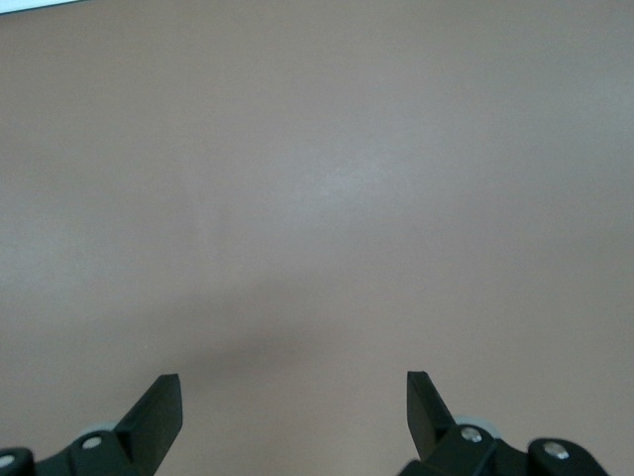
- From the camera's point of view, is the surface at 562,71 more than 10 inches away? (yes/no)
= Yes.
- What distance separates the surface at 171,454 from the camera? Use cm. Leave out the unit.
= 57.4
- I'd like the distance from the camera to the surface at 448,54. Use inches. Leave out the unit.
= 22.4
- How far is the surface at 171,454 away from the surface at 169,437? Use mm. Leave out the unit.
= 531
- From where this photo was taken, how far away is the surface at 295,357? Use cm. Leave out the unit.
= 58.1
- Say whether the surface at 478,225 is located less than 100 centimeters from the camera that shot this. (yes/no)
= Yes.
